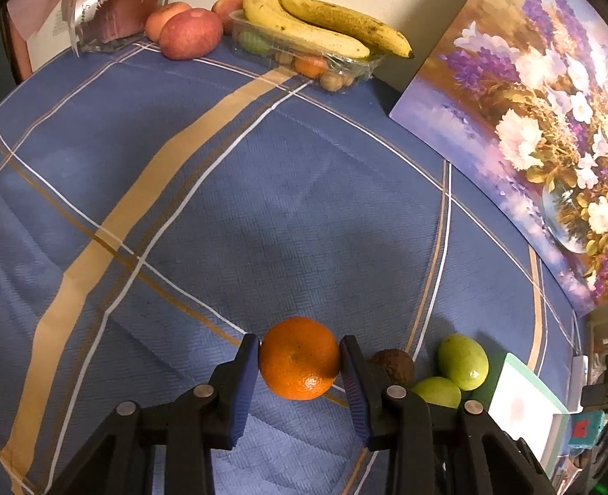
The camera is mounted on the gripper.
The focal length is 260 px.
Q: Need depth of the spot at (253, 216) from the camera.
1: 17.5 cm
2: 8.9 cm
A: 1: 17.5 cm
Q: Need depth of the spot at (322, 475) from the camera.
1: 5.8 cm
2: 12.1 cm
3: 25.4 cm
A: 2: 12.1 cm
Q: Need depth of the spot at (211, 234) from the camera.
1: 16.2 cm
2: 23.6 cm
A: 1: 16.2 cm
